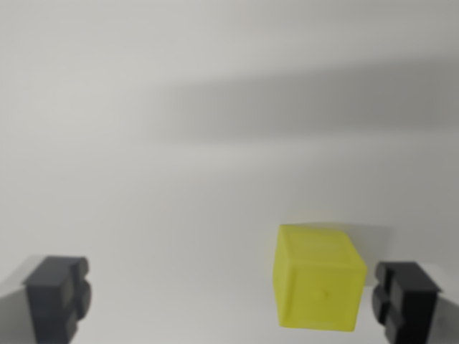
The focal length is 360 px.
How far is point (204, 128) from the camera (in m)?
0.27
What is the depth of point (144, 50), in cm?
25.5
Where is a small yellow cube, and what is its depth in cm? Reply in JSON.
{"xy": [319, 274], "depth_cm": 24.3}
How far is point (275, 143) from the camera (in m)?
0.27
